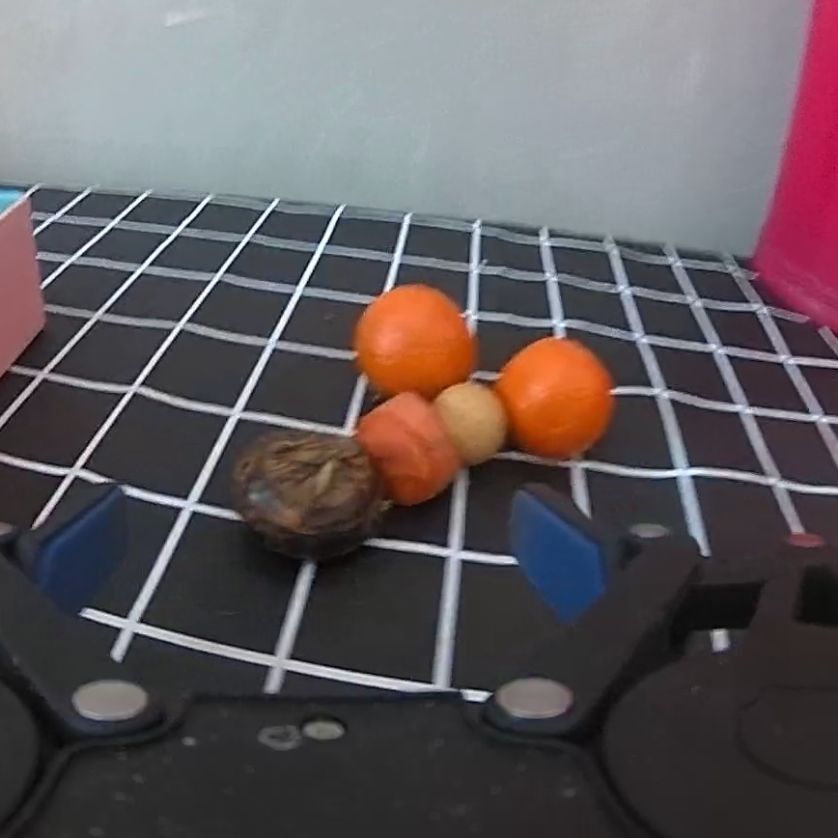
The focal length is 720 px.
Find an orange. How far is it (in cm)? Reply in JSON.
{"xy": [414, 344], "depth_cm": 23.2}
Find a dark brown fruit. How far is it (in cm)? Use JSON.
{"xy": [312, 492], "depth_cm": 18.3}
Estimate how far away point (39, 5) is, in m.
0.429
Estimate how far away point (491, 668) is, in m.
0.160
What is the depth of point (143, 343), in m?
0.282
